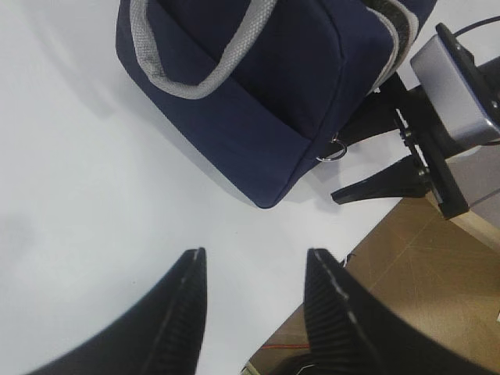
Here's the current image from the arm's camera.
- Could you work out the full three-part move from my fingertips to the lunch bag near <258, 85> (inches)? Digits only. Positive means right and up and forward.
= [0.1, 1.5, 6.6]
